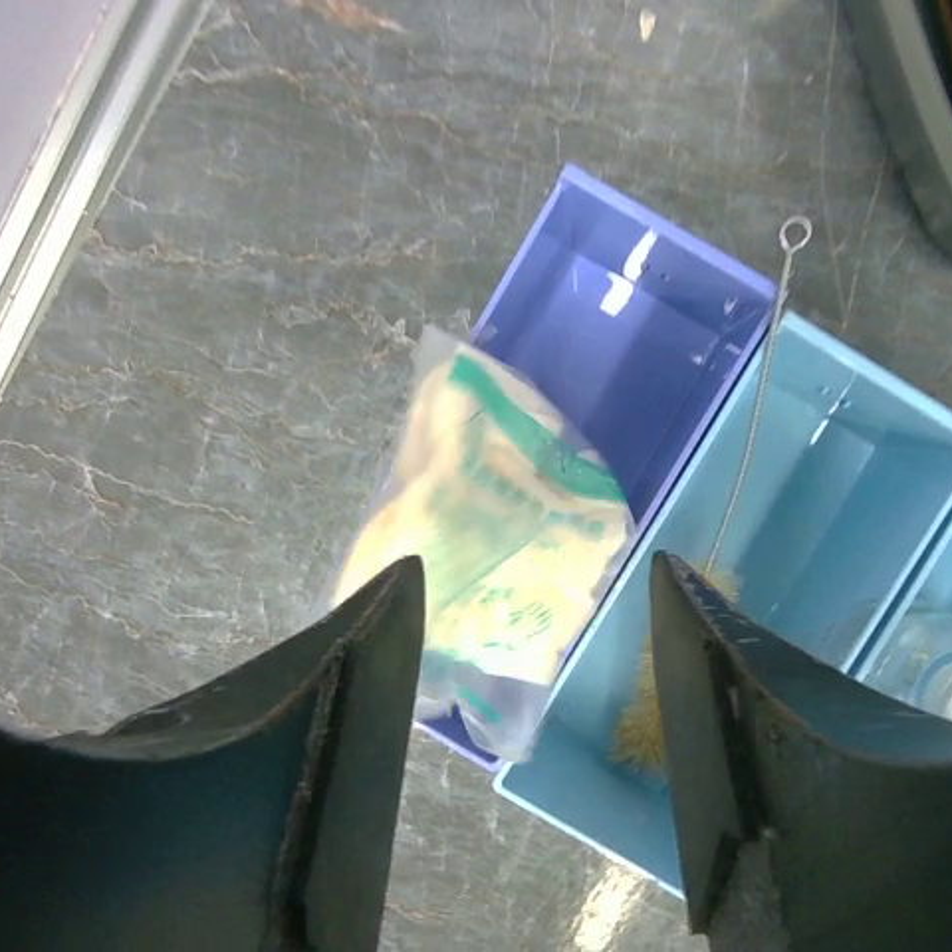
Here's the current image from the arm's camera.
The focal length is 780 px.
Operator: Ignoring left-right and up-down, how far ahead of the fingers along the tool axis is the tan brush at pixel (637,734) (millimetres)?
Robot: 29 millimeters
Operator: How far is the tan brush at pixel (637,734) displaced sideways from the gripper fingers (millimetres)?
Robot: Right by 36 millimeters
